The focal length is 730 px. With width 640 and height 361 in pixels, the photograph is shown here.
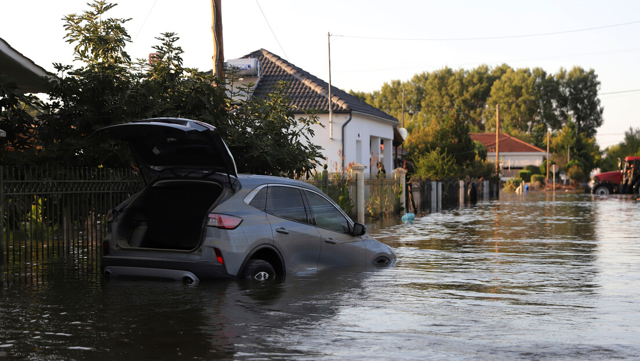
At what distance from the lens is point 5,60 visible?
1286cm

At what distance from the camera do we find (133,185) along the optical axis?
37.9ft

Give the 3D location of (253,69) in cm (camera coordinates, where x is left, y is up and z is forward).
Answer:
(284, 472, 3139)

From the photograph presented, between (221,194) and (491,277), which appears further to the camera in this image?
(491,277)

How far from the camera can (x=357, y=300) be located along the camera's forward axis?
8.40 metres

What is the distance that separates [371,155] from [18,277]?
2656 centimetres

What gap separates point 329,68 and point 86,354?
91.7 ft

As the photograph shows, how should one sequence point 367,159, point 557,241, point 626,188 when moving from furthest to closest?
point 626,188, point 367,159, point 557,241

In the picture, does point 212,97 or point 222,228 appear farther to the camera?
point 212,97

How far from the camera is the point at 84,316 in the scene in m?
7.43

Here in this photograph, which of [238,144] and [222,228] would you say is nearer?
[222,228]

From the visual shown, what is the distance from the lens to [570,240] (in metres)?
17.8

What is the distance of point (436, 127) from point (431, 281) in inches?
1815

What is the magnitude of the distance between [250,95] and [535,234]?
895cm

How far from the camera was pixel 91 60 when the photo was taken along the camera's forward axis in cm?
1337

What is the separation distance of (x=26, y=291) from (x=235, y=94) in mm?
6327

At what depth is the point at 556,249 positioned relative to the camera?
609 inches

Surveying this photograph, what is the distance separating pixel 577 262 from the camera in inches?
513

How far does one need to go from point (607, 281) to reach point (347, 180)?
13.6 meters

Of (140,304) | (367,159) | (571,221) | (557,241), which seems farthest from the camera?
(367,159)

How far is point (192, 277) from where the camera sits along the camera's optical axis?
8344 millimetres

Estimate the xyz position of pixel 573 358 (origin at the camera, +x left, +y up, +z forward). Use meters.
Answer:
(-1.96, -1.38, 5.69)

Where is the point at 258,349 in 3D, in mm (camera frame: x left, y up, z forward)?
(504, -1374, 5992)
